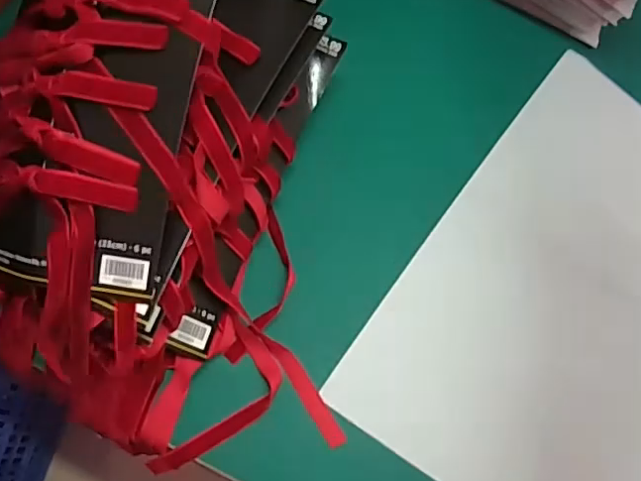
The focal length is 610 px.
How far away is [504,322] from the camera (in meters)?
0.340

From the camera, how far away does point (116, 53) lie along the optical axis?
25.9 cm

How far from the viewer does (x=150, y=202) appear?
0.264 metres

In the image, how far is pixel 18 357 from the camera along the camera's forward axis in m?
0.308

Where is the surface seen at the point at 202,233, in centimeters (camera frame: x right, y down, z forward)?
(-5.6, -0.4, 28.5)

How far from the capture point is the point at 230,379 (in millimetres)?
324

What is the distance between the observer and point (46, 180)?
246 mm

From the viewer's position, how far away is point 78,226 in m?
0.252

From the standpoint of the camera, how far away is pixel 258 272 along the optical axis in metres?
0.346

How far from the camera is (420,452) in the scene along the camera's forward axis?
0.319 meters

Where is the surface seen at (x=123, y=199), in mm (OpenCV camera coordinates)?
(-85, -20, 255)
